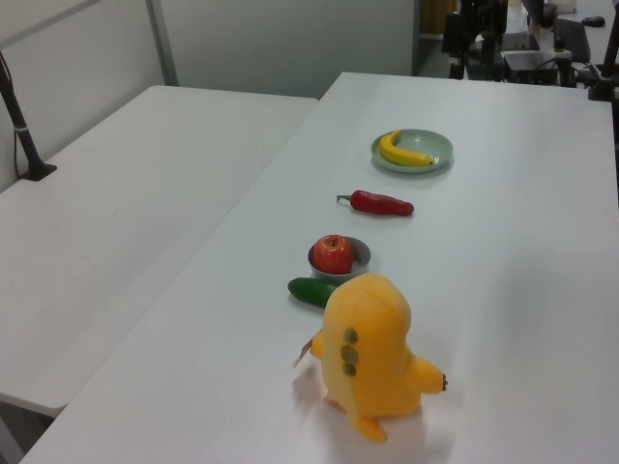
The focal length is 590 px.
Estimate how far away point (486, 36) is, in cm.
97.2
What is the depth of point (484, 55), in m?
0.988
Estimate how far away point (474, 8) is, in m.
0.886
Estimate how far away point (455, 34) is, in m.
0.880
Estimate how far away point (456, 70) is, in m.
0.921
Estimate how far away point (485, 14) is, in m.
0.912
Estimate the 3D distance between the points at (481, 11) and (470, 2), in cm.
3.3
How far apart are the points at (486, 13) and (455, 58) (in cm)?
8.5
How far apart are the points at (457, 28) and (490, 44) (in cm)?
12.5
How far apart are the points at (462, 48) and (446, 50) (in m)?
0.026
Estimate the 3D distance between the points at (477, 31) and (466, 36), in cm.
1.8
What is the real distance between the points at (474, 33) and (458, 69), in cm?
5.6
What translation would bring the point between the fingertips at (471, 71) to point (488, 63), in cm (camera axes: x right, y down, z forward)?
3.5, -1.8, 2.0
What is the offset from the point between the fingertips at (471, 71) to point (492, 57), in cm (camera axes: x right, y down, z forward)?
3.9, -2.6, 1.2
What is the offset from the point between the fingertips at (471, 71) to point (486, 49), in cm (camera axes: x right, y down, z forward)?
2.9, -3.9, 1.2
